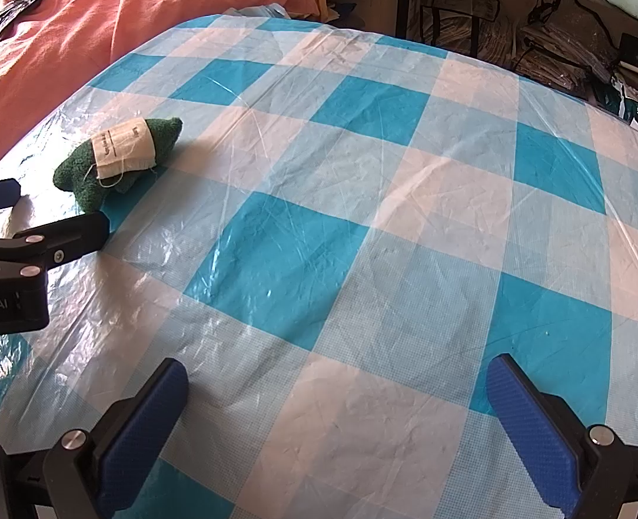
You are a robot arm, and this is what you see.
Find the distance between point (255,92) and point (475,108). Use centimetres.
13.4 cm
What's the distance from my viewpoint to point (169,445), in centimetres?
9.9 cm
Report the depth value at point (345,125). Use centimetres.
18.1 cm
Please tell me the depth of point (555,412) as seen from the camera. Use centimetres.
6.9 cm
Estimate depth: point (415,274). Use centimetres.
13.0 cm
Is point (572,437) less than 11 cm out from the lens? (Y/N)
Y
